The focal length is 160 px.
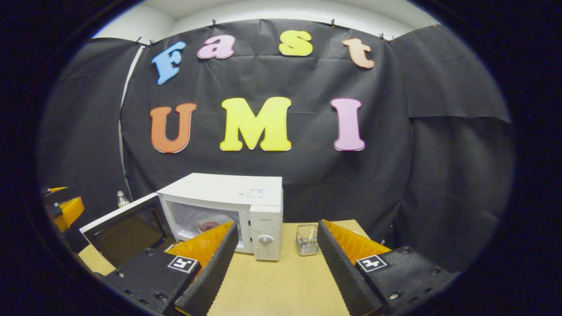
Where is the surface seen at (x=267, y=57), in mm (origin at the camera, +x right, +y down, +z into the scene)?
(-63, -643, 726)

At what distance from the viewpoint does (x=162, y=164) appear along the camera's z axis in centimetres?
72.1

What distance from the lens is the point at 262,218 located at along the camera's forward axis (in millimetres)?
371

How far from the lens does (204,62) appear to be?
2.313 ft

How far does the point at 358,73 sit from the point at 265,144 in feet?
2.400

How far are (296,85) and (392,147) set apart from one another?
0.678m

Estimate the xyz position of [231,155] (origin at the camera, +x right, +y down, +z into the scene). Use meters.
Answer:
(-0.255, -0.014, 0.792)

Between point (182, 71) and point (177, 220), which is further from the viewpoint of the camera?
point (182, 71)

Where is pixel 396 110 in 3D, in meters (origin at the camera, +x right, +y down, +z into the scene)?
(0.702, -0.328, 0.732)

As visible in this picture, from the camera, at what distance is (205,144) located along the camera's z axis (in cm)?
77.1

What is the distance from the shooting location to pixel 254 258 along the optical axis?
1.381 feet

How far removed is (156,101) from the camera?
662 millimetres

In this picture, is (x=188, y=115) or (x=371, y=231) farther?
(x=371, y=231)

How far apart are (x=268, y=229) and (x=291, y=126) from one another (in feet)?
1.876

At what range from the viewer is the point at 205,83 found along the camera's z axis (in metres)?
0.729

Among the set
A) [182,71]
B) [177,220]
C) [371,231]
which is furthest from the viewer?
[371,231]

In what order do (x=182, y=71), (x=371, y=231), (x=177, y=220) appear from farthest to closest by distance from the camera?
(x=371, y=231) > (x=182, y=71) > (x=177, y=220)

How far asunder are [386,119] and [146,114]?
139.1cm

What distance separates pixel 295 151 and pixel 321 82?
1.475 feet

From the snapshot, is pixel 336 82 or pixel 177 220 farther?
pixel 336 82

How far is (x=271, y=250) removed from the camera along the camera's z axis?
0.395 m

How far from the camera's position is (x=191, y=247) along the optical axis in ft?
0.252

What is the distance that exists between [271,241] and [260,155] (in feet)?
1.659
